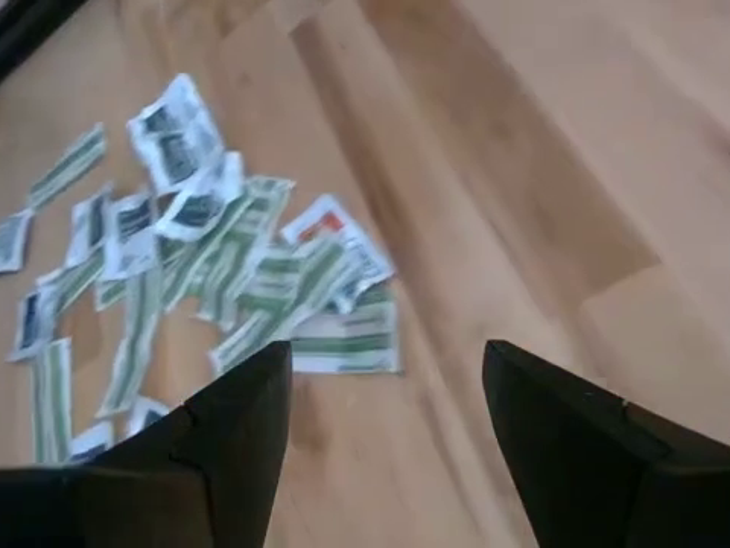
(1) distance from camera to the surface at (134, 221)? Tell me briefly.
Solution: Approximately 0.301 m.
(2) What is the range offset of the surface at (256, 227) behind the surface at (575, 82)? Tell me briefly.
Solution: It's 0.049 m farther away.
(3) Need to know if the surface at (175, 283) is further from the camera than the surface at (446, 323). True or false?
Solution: True.
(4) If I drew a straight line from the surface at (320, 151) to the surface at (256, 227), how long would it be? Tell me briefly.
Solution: roughly 0.052 m
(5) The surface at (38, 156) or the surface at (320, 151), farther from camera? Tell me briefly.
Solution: The surface at (38, 156).
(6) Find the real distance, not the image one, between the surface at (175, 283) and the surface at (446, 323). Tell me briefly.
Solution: 0.157 m
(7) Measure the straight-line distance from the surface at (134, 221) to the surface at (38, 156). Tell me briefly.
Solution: 0.169 m or so.
